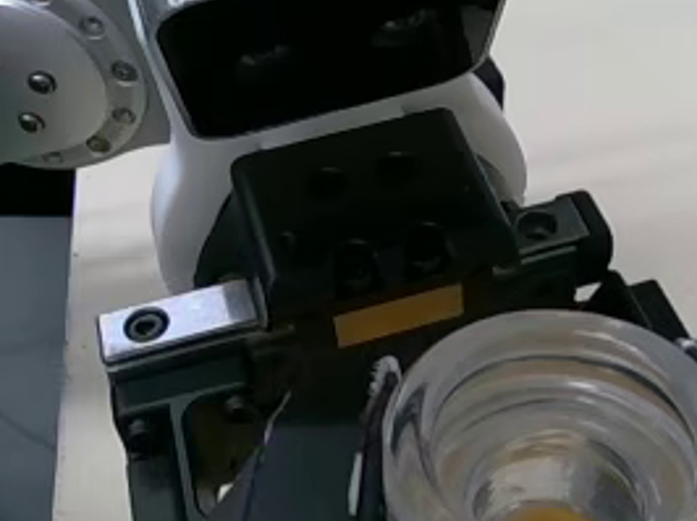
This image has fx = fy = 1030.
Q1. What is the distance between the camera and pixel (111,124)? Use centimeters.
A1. approx. 23.3 cm

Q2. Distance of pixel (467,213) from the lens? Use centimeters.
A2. approx. 14.0 cm

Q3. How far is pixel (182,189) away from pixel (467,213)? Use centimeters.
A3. approx. 4.5 cm

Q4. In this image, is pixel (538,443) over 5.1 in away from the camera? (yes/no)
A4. no

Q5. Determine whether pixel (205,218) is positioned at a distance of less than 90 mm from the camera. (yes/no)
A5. no

